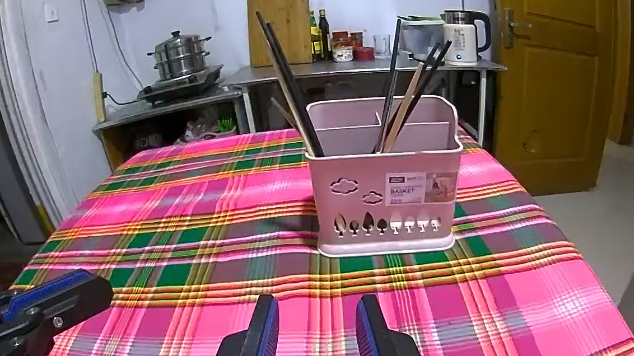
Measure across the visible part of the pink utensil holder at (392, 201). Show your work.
Real size ≈ 13.9 cm
Edge pixels: (311, 179), (457, 172)
Size in the image = √((457 - 311)² + (179 - 172)²) = 146 px
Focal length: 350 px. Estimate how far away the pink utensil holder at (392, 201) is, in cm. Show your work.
Depth = focal length × real size / size in the image = 350 × 13.9 / 146 = 33.3 cm
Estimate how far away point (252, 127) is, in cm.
141.5
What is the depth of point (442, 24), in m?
1.297
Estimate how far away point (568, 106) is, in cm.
136.9
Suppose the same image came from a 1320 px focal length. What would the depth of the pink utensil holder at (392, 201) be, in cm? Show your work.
Depth = focal length × real size / size in the image = 1320 × 13.9 / 146 = 125.7 cm
